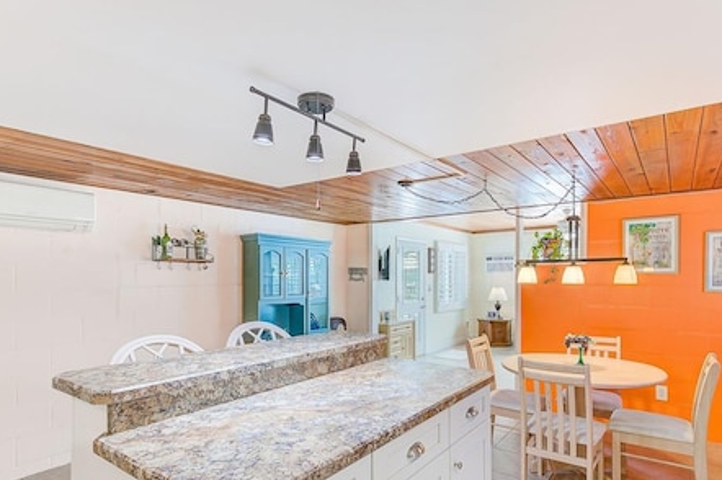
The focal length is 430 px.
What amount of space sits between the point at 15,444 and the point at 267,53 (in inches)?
127

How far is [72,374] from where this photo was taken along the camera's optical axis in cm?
145

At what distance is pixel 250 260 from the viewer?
14.2 ft

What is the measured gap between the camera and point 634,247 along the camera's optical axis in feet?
12.9

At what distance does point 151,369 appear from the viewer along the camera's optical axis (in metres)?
1.54

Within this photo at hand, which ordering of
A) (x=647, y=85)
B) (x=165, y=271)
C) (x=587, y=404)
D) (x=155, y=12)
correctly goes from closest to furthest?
(x=155, y=12), (x=647, y=85), (x=587, y=404), (x=165, y=271)

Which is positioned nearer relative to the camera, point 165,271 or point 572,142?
point 572,142

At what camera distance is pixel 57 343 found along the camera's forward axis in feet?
10.1

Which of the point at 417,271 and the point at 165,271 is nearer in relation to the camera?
the point at 165,271

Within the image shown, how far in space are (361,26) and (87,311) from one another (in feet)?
10.2

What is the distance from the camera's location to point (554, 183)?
3.43m

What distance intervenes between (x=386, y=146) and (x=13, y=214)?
2.55 metres

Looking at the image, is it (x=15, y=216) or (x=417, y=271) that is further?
(x=417, y=271)

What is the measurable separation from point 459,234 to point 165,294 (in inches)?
234

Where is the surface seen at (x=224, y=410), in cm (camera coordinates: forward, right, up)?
(148, -49, -62)

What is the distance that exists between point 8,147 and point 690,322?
5.10 metres

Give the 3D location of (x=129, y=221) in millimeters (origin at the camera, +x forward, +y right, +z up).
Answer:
(3597, -1962, 144)

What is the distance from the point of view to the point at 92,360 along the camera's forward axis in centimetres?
325

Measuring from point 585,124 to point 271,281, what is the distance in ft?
10.2

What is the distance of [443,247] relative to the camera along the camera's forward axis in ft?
25.3

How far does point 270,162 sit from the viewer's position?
113 inches

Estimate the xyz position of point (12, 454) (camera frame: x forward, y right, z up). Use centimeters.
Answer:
(280, -245, -151)

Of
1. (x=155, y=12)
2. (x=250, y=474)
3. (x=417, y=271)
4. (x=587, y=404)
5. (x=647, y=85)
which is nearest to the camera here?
(x=250, y=474)
